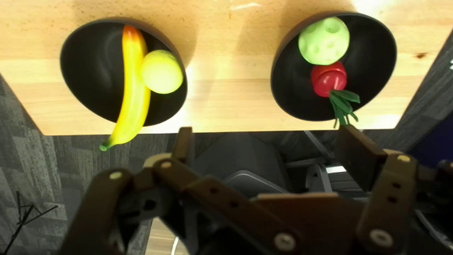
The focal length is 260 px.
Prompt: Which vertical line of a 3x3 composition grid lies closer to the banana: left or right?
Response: left

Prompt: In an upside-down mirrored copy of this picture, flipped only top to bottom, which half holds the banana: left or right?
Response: left

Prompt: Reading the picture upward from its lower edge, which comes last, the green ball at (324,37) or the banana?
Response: the green ball

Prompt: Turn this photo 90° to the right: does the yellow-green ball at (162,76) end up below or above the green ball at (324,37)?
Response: above

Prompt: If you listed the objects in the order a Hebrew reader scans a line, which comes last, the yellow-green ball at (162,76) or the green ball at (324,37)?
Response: the yellow-green ball

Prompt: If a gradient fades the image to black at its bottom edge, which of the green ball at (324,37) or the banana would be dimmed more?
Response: the banana

